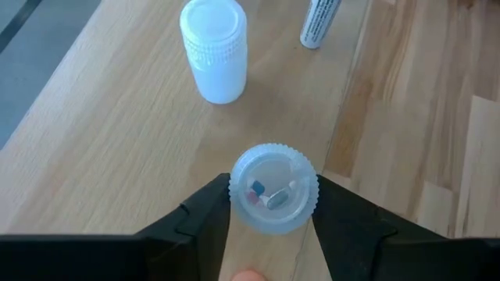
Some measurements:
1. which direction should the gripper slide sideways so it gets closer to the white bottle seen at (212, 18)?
left
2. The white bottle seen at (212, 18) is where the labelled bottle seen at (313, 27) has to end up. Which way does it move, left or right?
left
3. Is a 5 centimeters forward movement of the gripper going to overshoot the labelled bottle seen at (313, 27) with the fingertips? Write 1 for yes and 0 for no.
0
